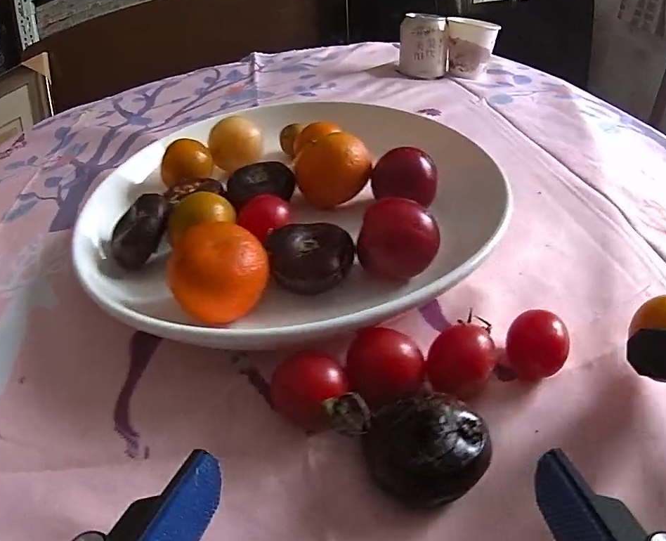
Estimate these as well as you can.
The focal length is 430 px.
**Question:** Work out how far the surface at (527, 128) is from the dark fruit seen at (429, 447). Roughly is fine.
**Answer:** Around 38 cm

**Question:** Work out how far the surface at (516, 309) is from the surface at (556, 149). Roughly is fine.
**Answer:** Around 24 cm

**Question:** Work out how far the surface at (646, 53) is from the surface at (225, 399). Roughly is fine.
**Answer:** Around 171 cm

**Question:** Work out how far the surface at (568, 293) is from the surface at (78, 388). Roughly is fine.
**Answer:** Around 26 cm

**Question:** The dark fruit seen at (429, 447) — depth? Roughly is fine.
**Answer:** Around 12 cm

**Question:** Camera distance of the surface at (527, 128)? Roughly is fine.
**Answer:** Around 40 cm

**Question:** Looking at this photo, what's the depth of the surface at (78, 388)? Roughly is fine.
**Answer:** Around 18 cm

